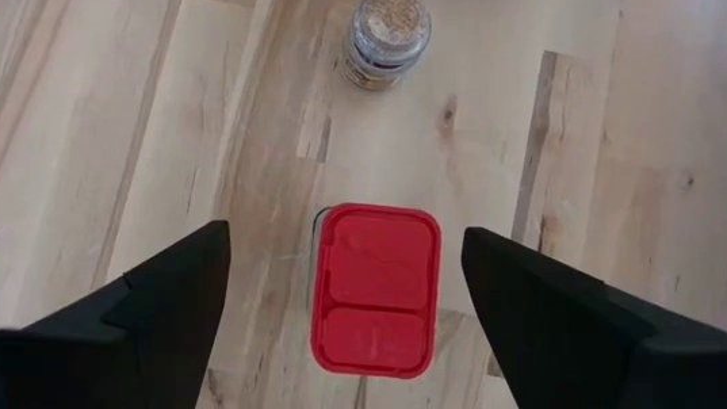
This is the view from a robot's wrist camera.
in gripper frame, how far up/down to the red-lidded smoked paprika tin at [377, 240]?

Down 3.1 cm.

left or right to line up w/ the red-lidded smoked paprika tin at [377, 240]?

Right.

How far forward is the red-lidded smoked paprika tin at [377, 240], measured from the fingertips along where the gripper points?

About 5.5 cm.

